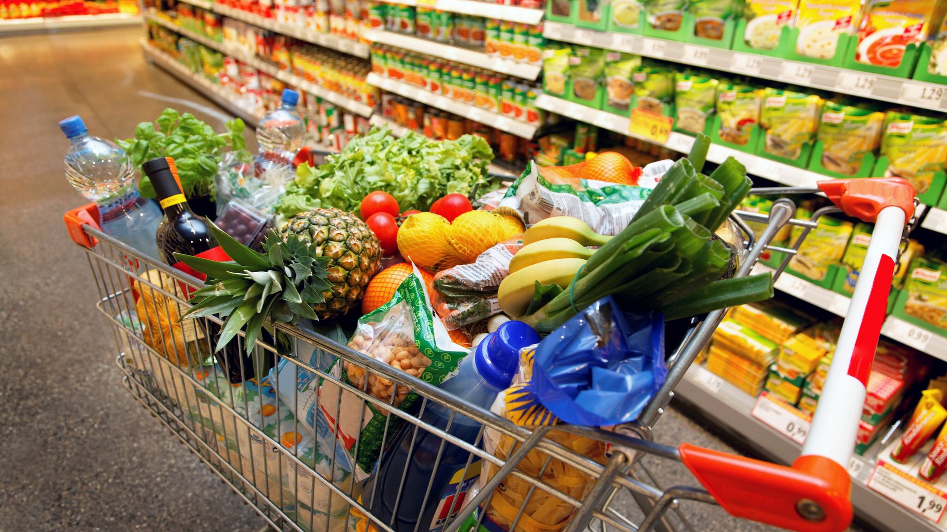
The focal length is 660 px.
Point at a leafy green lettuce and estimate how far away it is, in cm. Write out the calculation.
Location: (391, 173)
Endpoints: (287, 189), (491, 156)
Size in pixels = sqrt((491 - 287)^2 + (189 - 156)^2) = 207 px
Actual size: about 32.8 cm
Distance = focal length * actual size / size in pixels = 660 * 32.8 / 207 = 104.6 cm
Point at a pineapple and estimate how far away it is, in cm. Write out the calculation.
Location: (288, 274)
Endpoints: (182, 316), (379, 244)
Size in pixels = sqrt((379 - 182)^2 + (316 - 244)^2) = 210 px
Actual size: about 21.2 cm
Distance = focal length * actual size / size in pixels = 660 * 21.2 / 210 = 66.6 cm
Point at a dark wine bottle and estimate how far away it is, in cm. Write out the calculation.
Location: (192, 242)
Endpoints: (153, 159), (245, 378)
Size in pixels = sqrt((245 - 153)^2 + (378 - 159)^2) = 238 px
Actual size: about 30.2 cm
Distance = focal length * actual size / size in pixels = 660 * 30.2 / 238 = 83.7 cm
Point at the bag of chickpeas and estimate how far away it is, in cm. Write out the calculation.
Location: (397, 349)
Endpoints: (346, 446), (425, 287)
Size in pixels = sqrt((425 - 346)^2 + (446 - 287)^2) = 178 px
Actual size: about 17.8 cm
Distance = focal length * actual size / size in pixels = 660 * 17.8 / 178 = 66.0 cm
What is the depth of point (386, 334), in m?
0.675
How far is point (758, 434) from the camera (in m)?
1.445
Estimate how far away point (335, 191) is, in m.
0.985
